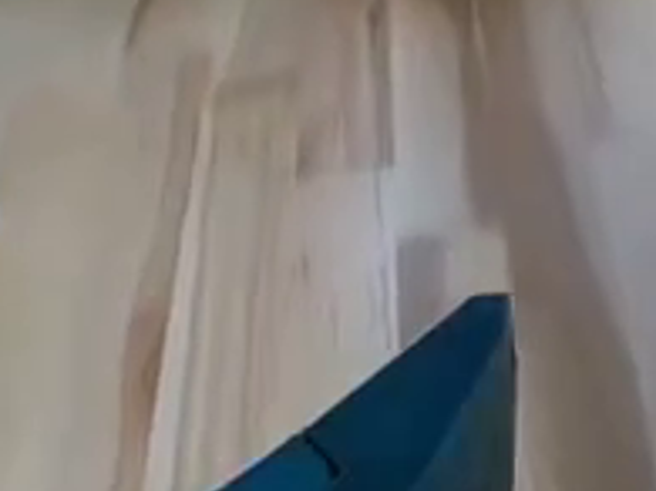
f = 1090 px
Input: What distance separates the spot at (570, 95) from the camera (meters)? Return JSON.
Output: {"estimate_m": 0.500}
Input: What distance separates the spot at (173, 166) from the camera (meters)? Return JSON.
Output: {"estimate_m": 0.505}
Input: What distance separates the spot at (375, 176) from the camera (meters)? Return JSON.
Output: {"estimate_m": 0.483}
Input: What distance separates the spot at (48, 415) from the camera (meters)? Return JSON.
Output: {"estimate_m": 0.426}
Input: What distance separates the spot at (193, 280) from the camera (meters)? Return JSON.
Output: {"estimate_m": 0.458}
